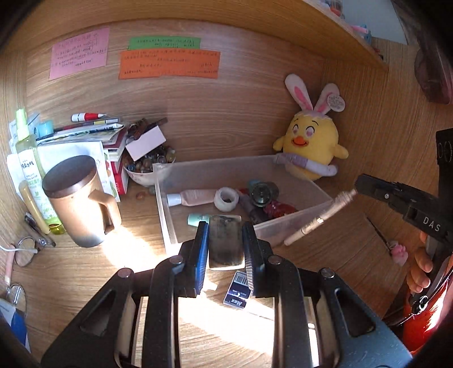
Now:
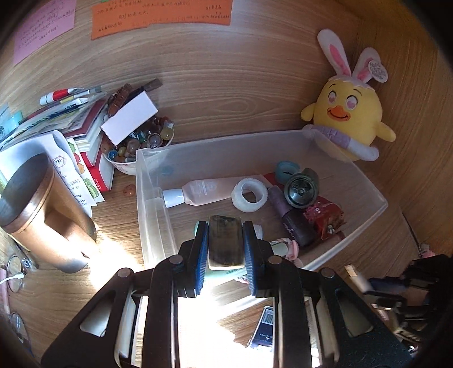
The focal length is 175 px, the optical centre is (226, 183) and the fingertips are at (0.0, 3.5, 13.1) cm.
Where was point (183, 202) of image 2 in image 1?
[180, 203]
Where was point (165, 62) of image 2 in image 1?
[170, 105]
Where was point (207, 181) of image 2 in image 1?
[198, 190]
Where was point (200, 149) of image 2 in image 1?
[195, 167]
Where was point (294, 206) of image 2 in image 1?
[257, 205]
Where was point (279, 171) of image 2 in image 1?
[251, 185]
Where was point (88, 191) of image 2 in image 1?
[111, 191]
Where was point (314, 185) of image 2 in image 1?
[270, 190]
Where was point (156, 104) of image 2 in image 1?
[164, 135]
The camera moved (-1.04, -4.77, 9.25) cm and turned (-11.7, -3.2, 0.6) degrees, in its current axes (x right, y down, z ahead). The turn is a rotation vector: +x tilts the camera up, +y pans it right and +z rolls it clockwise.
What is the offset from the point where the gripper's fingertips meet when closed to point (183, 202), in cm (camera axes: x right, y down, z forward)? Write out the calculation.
Same point in image 1: (180, 203)
Lens distortion: small
Without the rotation = (180, 203) rotated by (11.7, 3.2, -0.6) degrees = (190, 168)
Parallax in y = 168 - 202 = -34 px
Pixels from centre = 168 - 183 = -15 px
Depth = (focal length · move down - pixels from centre · move ahead) / parallax = (175 · (-4.77) - (-15) · 9.25) / (-34) = (-834.75 - (-138.75)) / (-34) = -696 / (-34) = 20.5 cm
Right of the camera ≈ -5.3 cm
Down from the camera ≈ 2.4 cm
Offset = (right, down, depth) - fingertips = (-5.3, 2.4, 20.5) - (0.0, 3.5, 13.1) = (-5.3, -1.1, 7.4) cm
Between the fingers? no
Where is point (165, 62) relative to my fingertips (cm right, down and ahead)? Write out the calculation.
Same point in image 1: (170, 105)
Lens distortion: too large to triangulate
Depth by eye ≈ 20.2 cm
Right of the camera ≈ -9.1 cm
Down from the camera ≈ -17.9 cm
Offset = (right, down, depth) - fingertips = (-9.1, -17.9, 20.2) - (0.0, 3.5, 13.1) = (-9.1, -21.4, 7.1) cm
Between the fingers? no
